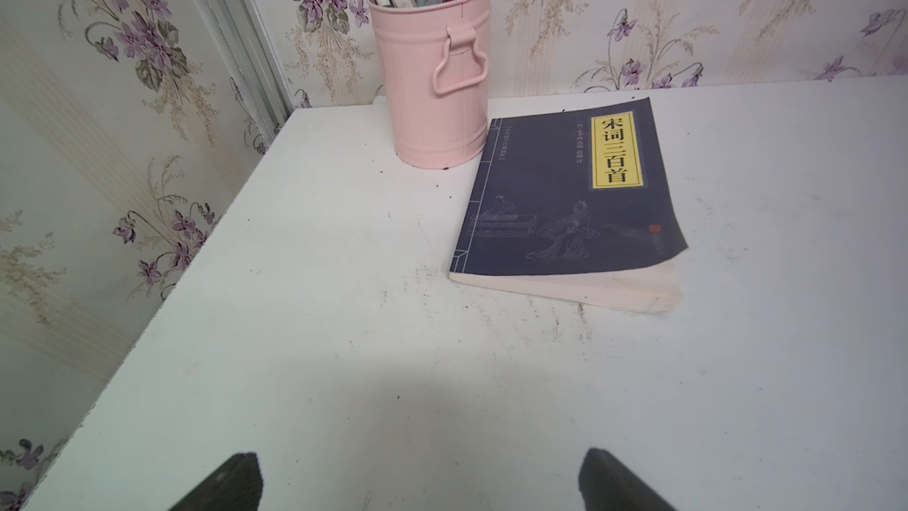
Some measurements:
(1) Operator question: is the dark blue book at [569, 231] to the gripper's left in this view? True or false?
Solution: False
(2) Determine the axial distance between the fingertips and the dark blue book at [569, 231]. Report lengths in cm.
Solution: Approx. 15.2 centimeters
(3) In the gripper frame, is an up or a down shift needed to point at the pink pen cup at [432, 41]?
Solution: Up
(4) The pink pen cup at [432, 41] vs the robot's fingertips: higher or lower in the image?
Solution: Higher
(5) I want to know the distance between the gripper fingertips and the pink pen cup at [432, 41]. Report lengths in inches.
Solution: Approx. 10.0 inches
